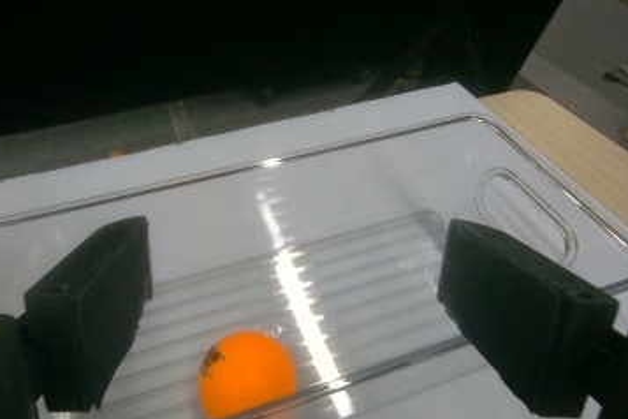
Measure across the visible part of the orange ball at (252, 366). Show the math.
Real size ≈ 3.8 cm
Opposite edges: (197, 386), (289, 354)
Apparent size = √((289 - 197)² + (386 - 354)²) = 97 px
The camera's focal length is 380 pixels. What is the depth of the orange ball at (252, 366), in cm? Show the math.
Depth = focal length · real size / apparent size = 380 · 3.8 / 97 = 14.9 cm
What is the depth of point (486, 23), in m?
1.117
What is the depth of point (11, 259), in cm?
16.5
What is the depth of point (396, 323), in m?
0.197
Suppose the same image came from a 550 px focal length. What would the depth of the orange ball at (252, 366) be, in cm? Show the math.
Depth = focal length · real size / apparent size = 550 · 3.8 / 97 = 21.5 cm
